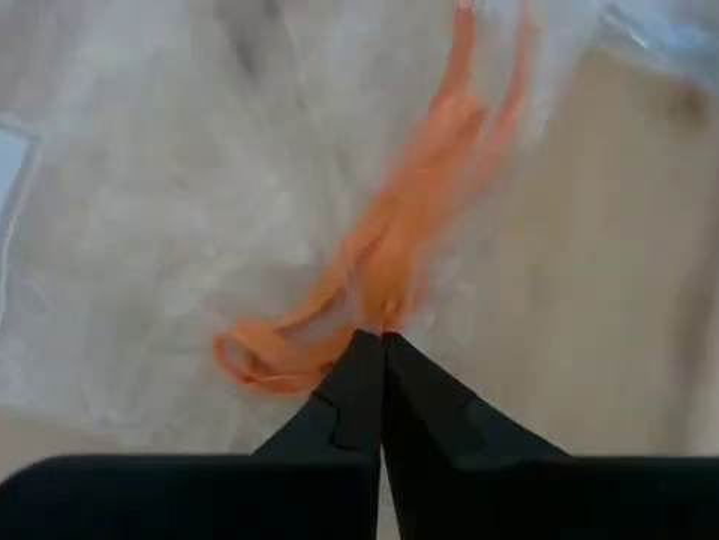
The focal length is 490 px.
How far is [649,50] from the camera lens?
134 millimetres

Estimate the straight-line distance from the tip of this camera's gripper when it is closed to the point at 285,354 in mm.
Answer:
22

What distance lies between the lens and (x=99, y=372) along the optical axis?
10.8 centimetres

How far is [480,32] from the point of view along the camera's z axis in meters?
0.130

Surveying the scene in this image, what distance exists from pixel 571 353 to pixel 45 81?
0.478 feet

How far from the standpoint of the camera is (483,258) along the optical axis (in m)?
0.120

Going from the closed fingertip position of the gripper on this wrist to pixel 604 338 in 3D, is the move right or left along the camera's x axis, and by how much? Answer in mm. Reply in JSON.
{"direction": "right", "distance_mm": 55}

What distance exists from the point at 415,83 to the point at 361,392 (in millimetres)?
86

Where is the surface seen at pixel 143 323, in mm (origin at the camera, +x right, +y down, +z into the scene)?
(-50, 12, 110)

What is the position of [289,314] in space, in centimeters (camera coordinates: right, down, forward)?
(-1.7, 1.0, 11.4)

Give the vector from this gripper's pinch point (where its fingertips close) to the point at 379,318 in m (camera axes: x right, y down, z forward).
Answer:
(0.000, -0.009, 0.006)

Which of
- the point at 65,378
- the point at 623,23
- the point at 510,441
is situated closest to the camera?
the point at 510,441

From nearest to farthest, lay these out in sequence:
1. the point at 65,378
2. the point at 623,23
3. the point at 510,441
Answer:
the point at 510,441 → the point at 65,378 → the point at 623,23

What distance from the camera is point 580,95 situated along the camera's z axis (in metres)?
0.130

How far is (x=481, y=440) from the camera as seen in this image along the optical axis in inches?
2.42

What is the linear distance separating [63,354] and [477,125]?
4.51 inches

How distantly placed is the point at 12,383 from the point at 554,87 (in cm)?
15.2

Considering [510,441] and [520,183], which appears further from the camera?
[520,183]

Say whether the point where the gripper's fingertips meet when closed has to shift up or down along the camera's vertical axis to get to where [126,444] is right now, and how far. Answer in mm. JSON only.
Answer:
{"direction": "down", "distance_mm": 19}

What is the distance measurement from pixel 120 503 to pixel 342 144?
10.1cm

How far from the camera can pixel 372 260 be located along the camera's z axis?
0.385 feet

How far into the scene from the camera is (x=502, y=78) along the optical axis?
0.129 meters

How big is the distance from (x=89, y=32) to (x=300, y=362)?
0.099m

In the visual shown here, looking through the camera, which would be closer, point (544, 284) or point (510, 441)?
point (510, 441)

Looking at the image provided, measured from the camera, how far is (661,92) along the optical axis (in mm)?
132

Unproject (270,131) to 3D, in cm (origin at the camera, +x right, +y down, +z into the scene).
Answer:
(-2.2, -3.5, 12.1)
